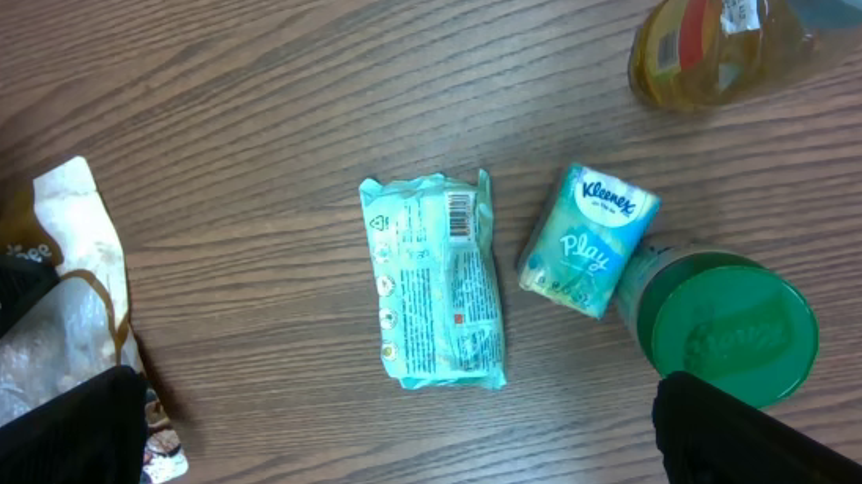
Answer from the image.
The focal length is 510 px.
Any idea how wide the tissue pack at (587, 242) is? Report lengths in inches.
About 2.0 inches.
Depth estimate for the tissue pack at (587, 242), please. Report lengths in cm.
It's roughly 27.1 centimetres from the lens.
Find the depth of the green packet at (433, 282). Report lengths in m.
Looks like 0.293 metres.
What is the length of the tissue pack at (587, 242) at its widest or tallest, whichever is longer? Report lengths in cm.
I make the tissue pack at (587, 242) about 7.3 centimetres.
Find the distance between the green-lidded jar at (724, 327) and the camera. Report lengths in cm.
The green-lidded jar at (724, 327) sits about 21.3 centimetres away.
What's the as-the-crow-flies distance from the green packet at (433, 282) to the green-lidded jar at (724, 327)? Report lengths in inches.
My estimate is 5.7 inches.
